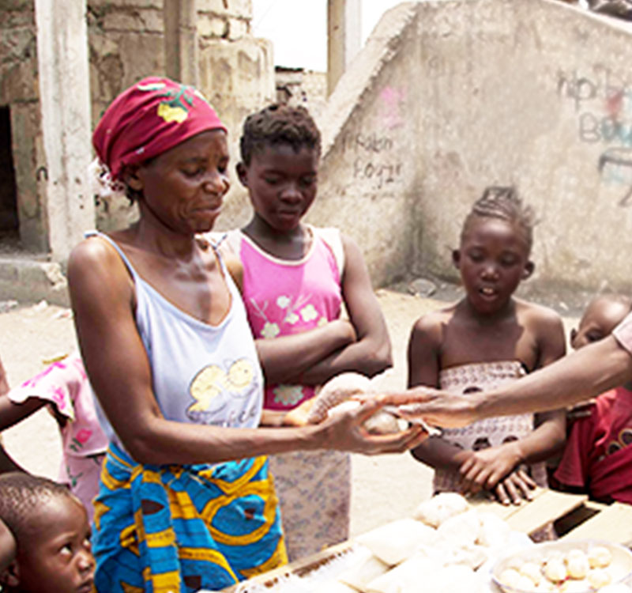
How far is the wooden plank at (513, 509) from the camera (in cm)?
209.2
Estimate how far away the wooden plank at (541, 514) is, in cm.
204.1
